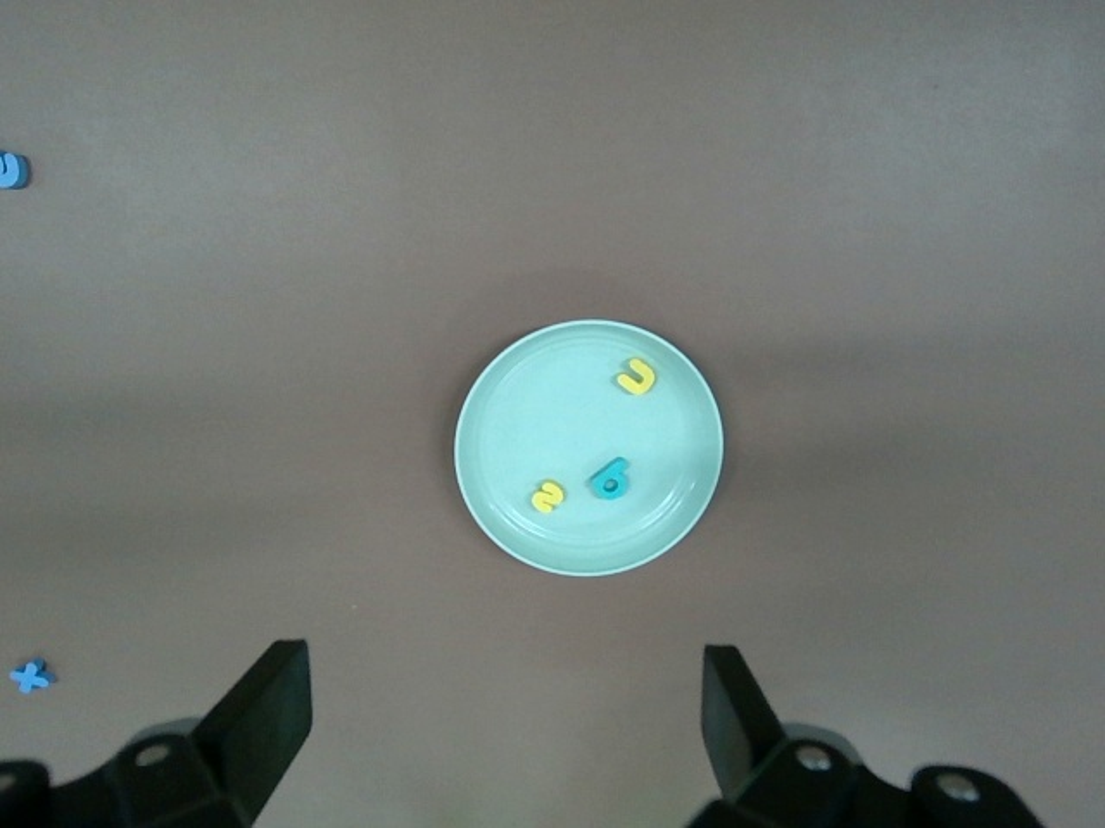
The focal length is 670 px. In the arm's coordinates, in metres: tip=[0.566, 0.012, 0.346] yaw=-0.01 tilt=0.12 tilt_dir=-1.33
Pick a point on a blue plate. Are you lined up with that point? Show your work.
Blue plate: pixel (589, 447)
Spot straight below the gripper: (522, 390)
Error right in the image ≈ 0.050 m
Error up in the image ≈ -0.046 m
Image right, in the arm's axes = (cos(yaw), sin(yaw)) = (cos(-0.01), sin(-0.01)) = (1.000, -0.010)
Image up, in the arm's axes = (-sin(yaw), cos(yaw)) = (0.010, 1.000)
Move = error right * image right + error up * image up = 0.050 * (1.000, -0.010) + (-0.046) * (0.010, 1.000) = (0.050, -0.046) m
Goal = tip + move = (0.566, 0.012) + (0.050, -0.046) = (0.616, -0.034) m
Distance to move = sqrt(0.050^2 + (-0.046)^2) = 0.068 m
Lined up (within 0.02 m)? 0.068 >= 0.02, so no
